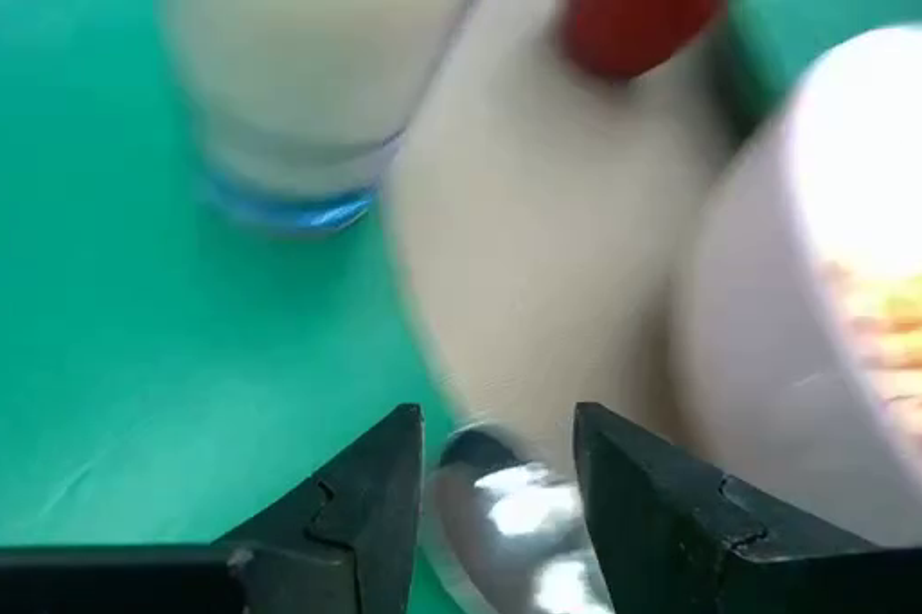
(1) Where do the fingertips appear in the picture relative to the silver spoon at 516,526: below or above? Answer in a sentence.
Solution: The fingertips appear above the silver spoon at 516,526 in the picture.
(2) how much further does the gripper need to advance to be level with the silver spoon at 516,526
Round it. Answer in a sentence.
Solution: Only counting the approach direction, the silver spoon at 516,526 is forward of the fingertip plane by 4 cm.
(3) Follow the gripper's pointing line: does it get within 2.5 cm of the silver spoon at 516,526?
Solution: no
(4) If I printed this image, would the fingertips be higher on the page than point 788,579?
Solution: Yes.
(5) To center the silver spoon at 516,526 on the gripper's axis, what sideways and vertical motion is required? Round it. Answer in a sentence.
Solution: It's 1 cm to the right and 5 cm down in the gripper's frame.
